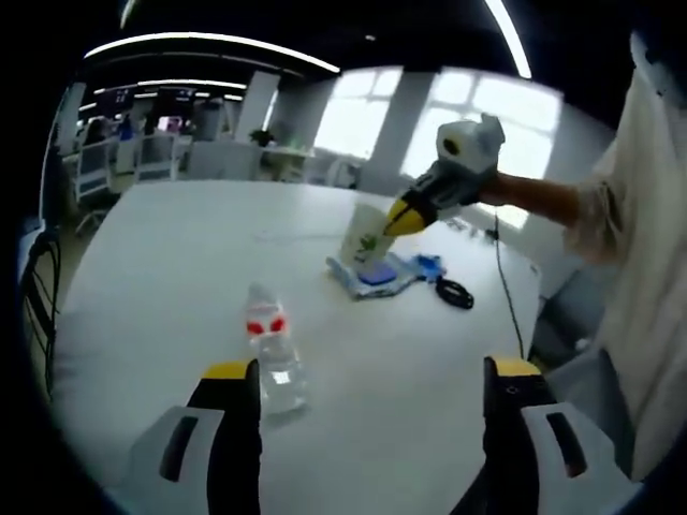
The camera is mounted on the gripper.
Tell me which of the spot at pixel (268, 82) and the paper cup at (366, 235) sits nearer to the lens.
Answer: paper cup at (366, 235)
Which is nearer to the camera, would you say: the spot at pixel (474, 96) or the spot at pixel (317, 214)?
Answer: spot at pixel (317, 214)
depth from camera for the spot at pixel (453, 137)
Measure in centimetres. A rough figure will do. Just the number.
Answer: 22
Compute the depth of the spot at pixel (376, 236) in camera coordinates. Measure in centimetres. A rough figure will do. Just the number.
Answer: 28
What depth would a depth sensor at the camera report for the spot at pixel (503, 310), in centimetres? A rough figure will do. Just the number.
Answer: 56
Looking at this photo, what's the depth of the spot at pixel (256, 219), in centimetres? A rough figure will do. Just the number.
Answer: 56
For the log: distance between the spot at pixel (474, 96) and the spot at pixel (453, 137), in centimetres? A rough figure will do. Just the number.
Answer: 292
